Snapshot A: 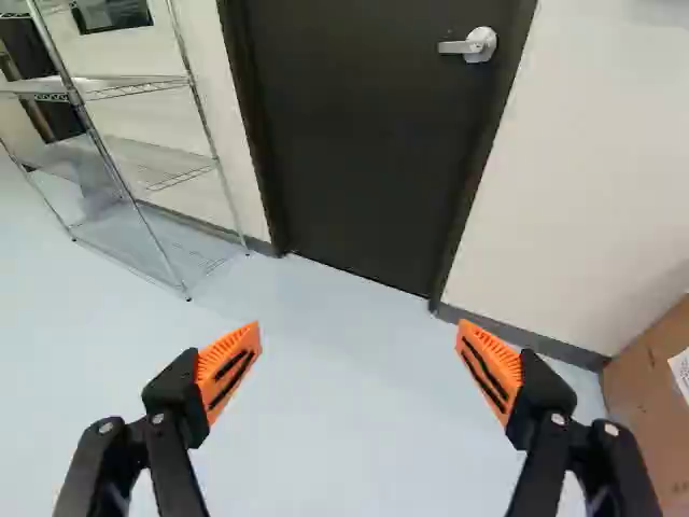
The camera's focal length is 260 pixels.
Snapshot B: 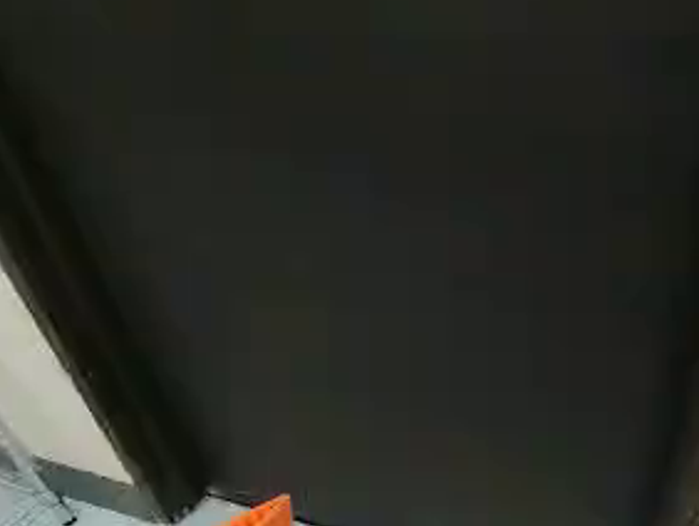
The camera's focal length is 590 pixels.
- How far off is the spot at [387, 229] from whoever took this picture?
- 0.739 m
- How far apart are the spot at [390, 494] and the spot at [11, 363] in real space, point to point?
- 0.694 m
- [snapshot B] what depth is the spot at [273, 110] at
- 0.741 m
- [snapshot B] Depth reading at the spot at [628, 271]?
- 0.597 m
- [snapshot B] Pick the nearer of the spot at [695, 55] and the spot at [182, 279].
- The spot at [695, 55]
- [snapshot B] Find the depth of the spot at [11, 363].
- 1.193 m
